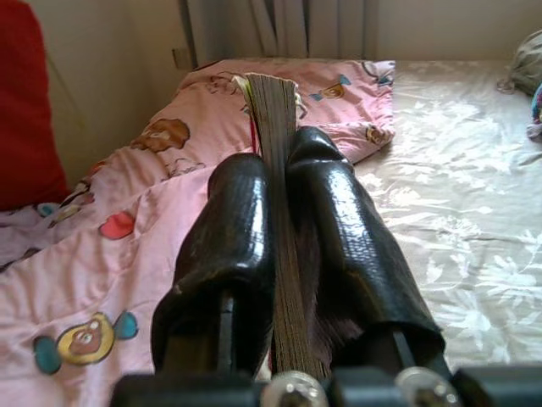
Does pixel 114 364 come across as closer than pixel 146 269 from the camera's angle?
Yes

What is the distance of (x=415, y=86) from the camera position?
104.1 cm

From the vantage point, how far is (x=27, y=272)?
514 mm

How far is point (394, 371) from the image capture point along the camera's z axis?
6.5cm

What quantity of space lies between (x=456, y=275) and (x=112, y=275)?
1.743 ft

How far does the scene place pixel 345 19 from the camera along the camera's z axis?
3.890 ft

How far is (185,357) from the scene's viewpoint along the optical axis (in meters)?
0.068

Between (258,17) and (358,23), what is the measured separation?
35.9cm

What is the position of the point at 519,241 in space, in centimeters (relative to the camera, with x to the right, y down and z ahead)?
(43.1, 6.9, 56.9)

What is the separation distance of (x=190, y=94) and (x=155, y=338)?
107.8 centimetres

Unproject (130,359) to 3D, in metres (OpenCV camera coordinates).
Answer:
(-0.172, 0.202, 0.427)

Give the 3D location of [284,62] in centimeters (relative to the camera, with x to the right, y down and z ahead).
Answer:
(6.2, -50.0, 122.1)

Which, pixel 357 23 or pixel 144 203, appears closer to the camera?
pixel 144 203

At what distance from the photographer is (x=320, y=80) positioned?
1.056 m

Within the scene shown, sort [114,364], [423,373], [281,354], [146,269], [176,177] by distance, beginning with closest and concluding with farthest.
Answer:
[423,373] < [281,354] < [114,364] < [146,269] < [176,177]

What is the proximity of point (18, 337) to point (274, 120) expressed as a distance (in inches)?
19.98

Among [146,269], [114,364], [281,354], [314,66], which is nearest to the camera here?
[281,354]

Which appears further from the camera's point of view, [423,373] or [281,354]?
[281,354]

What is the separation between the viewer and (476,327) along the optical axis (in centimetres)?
46.0

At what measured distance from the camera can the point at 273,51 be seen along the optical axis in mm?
1309

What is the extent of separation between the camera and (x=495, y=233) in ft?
1.926

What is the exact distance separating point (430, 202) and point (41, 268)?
690 millimetres

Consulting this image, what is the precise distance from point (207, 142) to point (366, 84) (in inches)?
20.28
